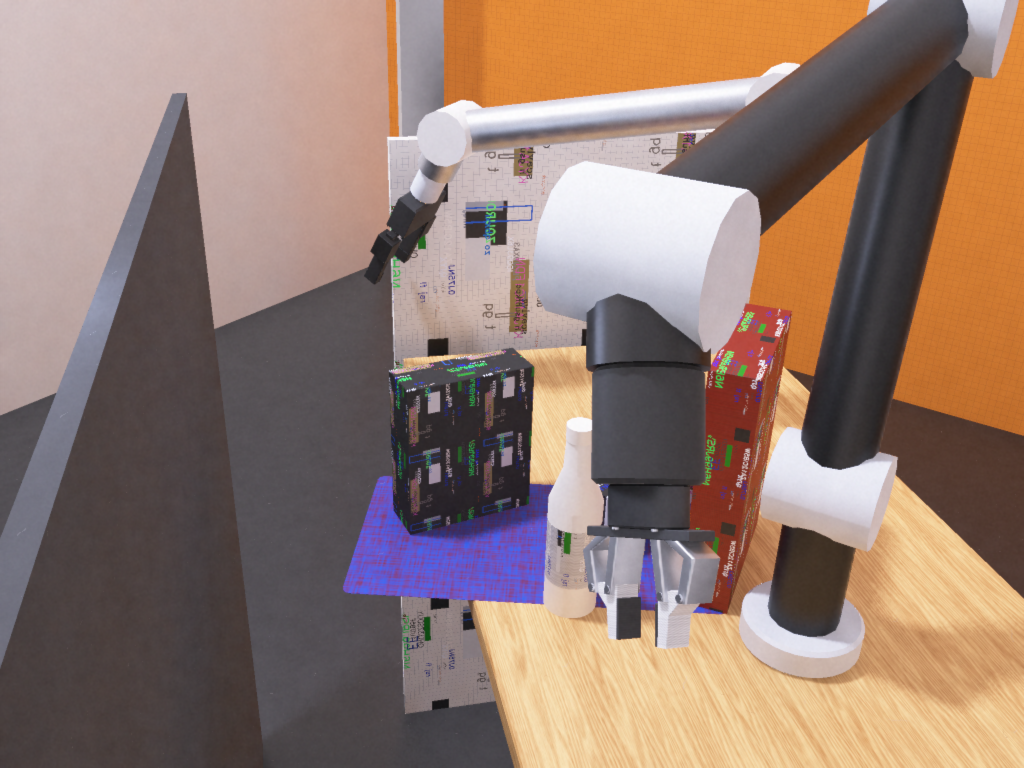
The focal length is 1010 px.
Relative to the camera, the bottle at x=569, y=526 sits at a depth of 42 inches.
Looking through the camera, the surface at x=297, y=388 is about 136 inches away.
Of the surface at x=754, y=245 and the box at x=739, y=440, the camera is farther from the box at x=739, y=440.
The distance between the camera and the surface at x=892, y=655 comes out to 43 inches.
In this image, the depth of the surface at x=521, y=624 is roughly 44 inches.
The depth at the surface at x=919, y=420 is 132 inches.
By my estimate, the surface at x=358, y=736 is 82 inches from the camera.
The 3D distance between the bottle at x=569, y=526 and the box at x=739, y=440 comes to 8 inches.
